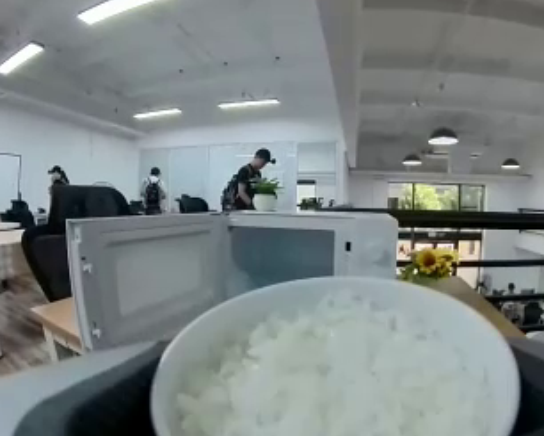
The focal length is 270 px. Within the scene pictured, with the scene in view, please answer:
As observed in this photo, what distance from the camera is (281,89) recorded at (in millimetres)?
4929

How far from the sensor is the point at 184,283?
58.9 cm

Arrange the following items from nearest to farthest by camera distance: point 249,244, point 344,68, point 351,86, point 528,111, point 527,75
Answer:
point 249,244 < point 344,68 < point 351,86 < point 527,75 < point 528,111

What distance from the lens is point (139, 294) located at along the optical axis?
1.603 ft

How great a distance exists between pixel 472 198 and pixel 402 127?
2.366m

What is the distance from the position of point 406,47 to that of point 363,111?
174.1 cm

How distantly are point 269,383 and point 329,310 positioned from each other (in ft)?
0.118

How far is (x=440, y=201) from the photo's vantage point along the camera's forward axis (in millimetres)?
5362

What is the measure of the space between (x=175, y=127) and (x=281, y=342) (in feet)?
19.399

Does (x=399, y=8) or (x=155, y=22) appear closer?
(x=399, y=8)

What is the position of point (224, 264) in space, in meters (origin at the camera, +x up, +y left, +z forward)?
(-0.118, 0.122, 0.695)

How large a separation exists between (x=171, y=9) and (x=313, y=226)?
3733 millimetres

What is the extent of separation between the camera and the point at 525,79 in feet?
9.940

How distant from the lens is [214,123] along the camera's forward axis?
17.160 feet

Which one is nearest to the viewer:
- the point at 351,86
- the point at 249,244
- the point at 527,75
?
the point at 249,244

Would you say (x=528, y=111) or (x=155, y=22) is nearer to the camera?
(x=155, y=22)

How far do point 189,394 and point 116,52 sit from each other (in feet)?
16.445

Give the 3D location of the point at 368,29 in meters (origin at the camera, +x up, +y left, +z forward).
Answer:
(2.608, -1.219, 3.043)

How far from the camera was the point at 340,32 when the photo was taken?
1532 millimetres

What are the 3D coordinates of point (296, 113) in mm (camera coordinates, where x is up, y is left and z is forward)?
(2063, -425, 5053)

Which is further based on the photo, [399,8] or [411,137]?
[411,137]

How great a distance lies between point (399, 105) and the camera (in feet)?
14.972

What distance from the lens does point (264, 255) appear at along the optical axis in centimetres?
92.3
